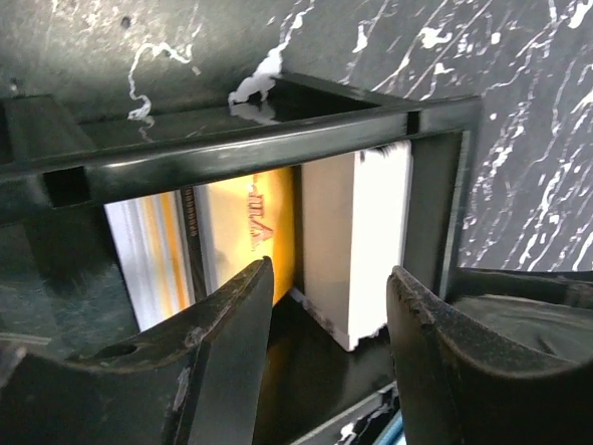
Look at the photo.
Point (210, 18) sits 16.0 cm from the camera.
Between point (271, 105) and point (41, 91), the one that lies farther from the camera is point (271, 105).
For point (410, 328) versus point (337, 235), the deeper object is point (337, 235).
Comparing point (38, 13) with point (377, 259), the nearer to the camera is point (38, 13).
